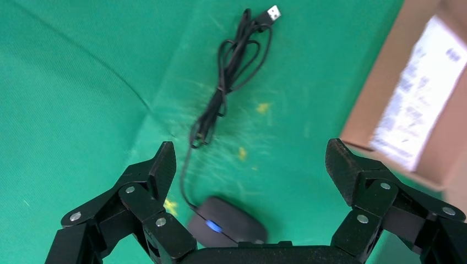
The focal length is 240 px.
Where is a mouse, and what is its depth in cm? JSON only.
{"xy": [226, 223], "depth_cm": 29.1}
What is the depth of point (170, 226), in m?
0.079
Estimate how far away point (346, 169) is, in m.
0.125
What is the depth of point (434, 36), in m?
0.345
